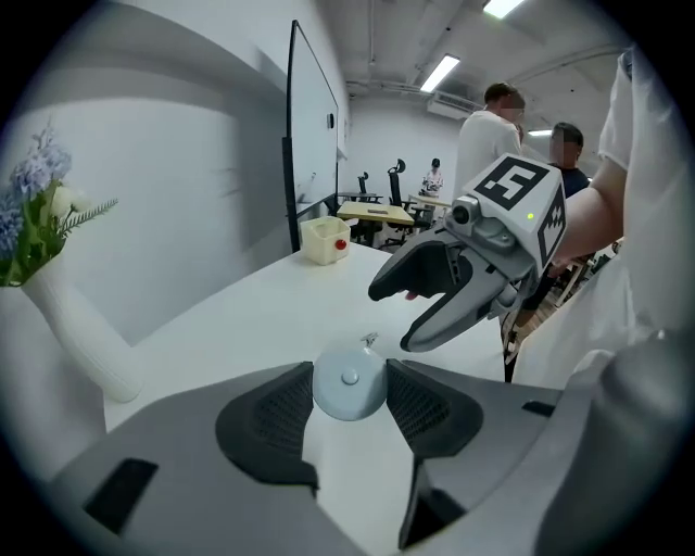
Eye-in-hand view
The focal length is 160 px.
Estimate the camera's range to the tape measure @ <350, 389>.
8.4 centimeters
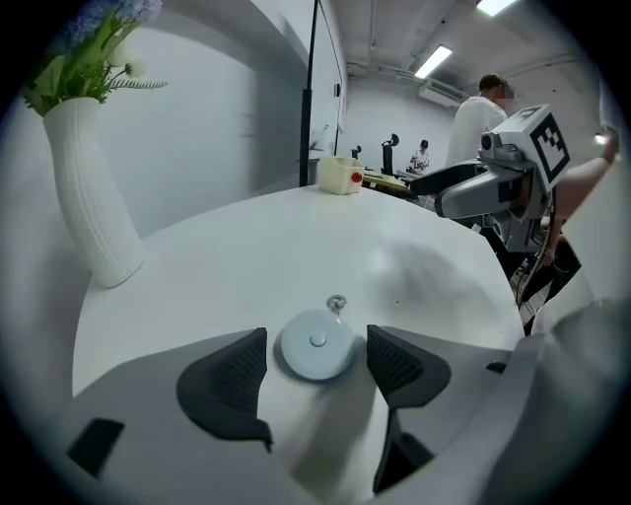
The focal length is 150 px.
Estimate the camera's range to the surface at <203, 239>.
20.5 centimeters
